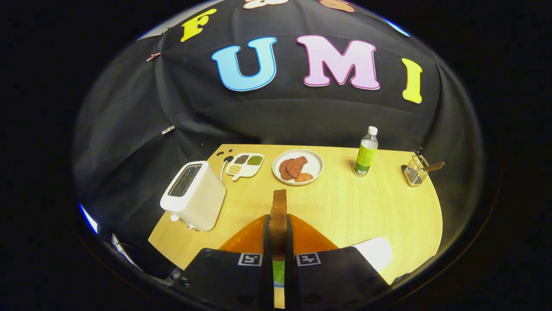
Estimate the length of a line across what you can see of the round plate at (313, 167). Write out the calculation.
True span ≈ 20.6 cm
Opposite edges: (272, 167), (323, 167)
Apparent span = 323 − 272 = 51 px
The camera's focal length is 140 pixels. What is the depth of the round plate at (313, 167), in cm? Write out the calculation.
Distance = focal length × true span / apparent span = 140 × 20.6 / 51 = 56.5 cm
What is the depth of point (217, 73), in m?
0.528
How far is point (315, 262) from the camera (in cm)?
6.0
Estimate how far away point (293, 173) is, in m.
0.521
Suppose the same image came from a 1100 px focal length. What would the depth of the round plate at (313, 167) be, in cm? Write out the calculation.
Distance = focal length × true span / apparent span = 1100 × 20.6 / 51 = 444.3 cm
